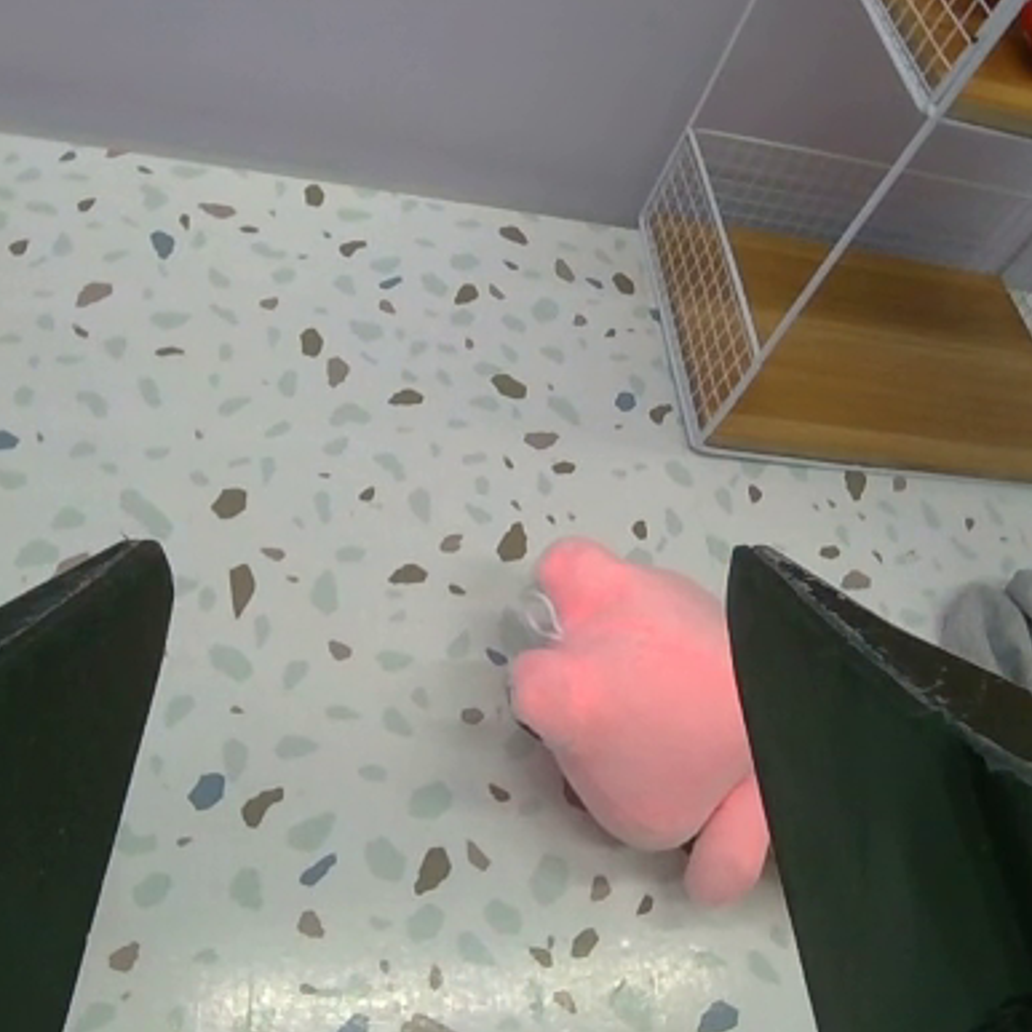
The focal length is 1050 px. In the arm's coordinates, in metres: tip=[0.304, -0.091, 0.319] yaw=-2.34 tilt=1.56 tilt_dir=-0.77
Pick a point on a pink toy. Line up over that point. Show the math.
Pink toy: at (626, 699)
Going straight down, the gripper lands at: (244, 1007)
Error right in the picture ~ 0.125 m
Error up in the picture ~ 0.098 m
Picture right, in the arm's axes = (cos(yaw), sin(yaw)) = (cos(-2.34), sin(-2.34)) = (-0.696, -0.718)
Picture up, in the arm's axes = (-sin(yaw), cos(yaw)) = (0.718, -0.696)
Move = error right * picture right + error up * picture up = 0.125 * (-0.696, -0.718) + 0.098 * (0.718, -0.696) = (-0.017, -0.158) m
Goal = tip + move = (0.304, -0.091) + (-0.017, -0.158) = (0.287, -0.249) m
Length of the move = sqrt((-0.017)**2 + (-0.158)**2) = 0.159 m
Lined up already (within 0.02 m)? 0.159 >= 0.02, so no
